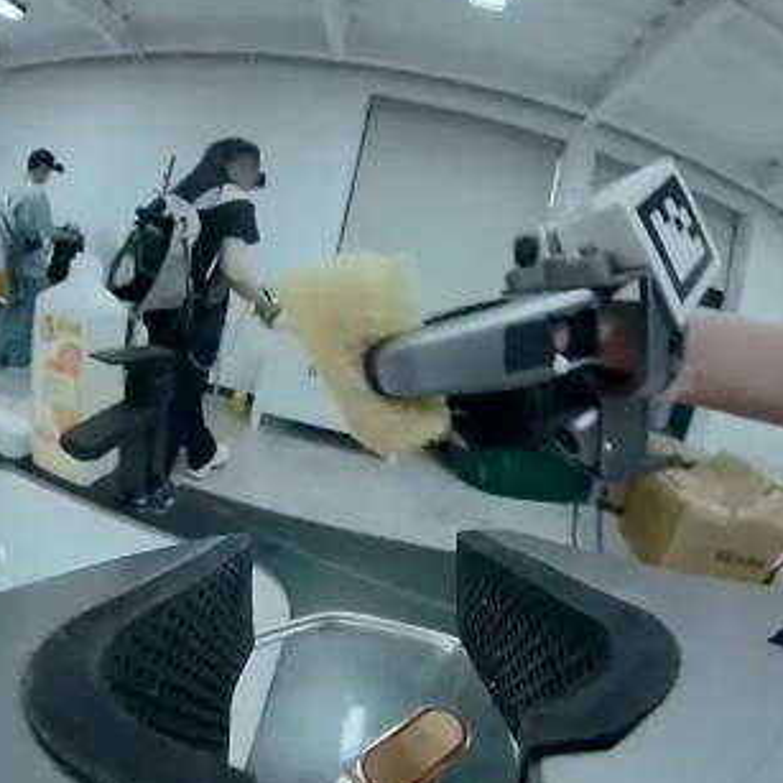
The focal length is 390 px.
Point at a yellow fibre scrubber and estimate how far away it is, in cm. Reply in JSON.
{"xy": [353, 302], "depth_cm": 15.3}
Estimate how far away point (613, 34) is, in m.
1.759
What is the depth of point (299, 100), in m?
2.808
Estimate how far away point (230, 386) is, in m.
2.930
